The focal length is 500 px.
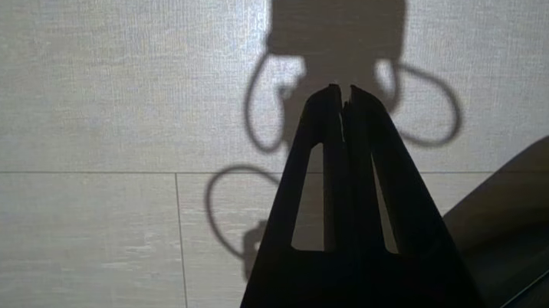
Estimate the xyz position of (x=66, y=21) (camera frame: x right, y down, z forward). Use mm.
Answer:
(-212, -137, 515)

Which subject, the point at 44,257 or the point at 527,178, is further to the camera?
the point at 44,257

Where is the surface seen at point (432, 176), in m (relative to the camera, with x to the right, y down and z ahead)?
(0.174, 0.024, 0.540)

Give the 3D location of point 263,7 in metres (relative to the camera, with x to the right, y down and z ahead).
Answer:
(-0.010, -0.148, 0.496)

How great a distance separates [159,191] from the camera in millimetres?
567

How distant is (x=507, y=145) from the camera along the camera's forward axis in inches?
20.60

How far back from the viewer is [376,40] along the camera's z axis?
0.498 m

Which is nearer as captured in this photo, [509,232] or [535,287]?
[535,287]

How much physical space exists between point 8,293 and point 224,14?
432 millimetres

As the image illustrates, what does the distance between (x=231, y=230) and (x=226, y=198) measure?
39mm

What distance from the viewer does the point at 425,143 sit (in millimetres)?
530

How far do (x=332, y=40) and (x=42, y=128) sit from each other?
32.7 cm

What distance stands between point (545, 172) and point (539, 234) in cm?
6.8

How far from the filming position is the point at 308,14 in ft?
1.625

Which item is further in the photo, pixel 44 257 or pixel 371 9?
pixel 44 257

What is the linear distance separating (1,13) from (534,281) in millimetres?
552

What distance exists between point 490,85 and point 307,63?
192mm

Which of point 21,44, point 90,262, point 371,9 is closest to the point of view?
point 371,9

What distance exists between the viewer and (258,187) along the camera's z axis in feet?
1.833

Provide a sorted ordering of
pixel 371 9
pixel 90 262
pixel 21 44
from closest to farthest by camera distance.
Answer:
pixel 371 9 < pixel 21 44 < pixel 90 262

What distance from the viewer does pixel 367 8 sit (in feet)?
1.603

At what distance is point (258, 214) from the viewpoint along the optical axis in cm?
56.8

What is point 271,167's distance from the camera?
54.9cm
